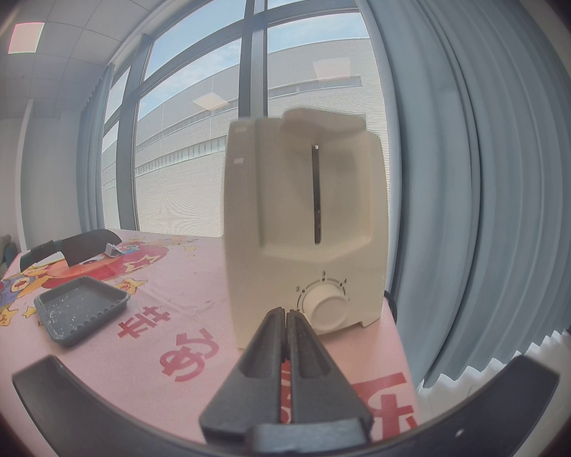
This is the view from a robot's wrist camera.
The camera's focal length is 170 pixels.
lens-to-dial located at (326, 305) distance: 9.9 cm
real distance the dial located at (326, 305) to the spot at pixel (308, 72): 95.8 cm
direct distance the spot at pixel (168, 214)–the spot at pixel (433, 150): 146.9 cm
est. distance the spot at pixel (313, 311) to the spot at pixel (387, 100): 58.6 cm
depth to the spot at pixel (387, 100): 37.8 cm
